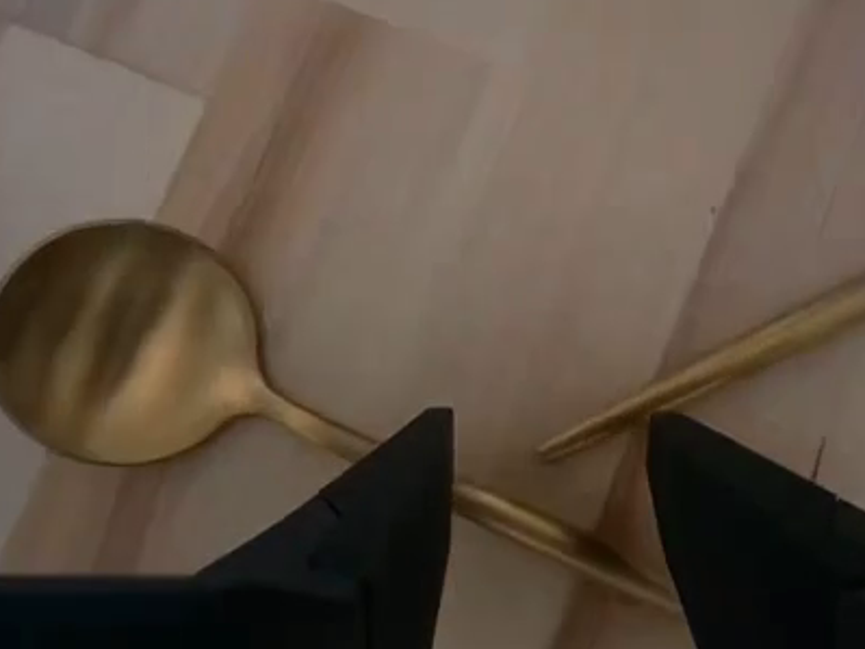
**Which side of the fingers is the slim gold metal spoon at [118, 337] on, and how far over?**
75 mm left

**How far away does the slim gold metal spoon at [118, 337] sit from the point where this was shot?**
120 mm

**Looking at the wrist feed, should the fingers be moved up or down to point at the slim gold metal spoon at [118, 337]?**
up

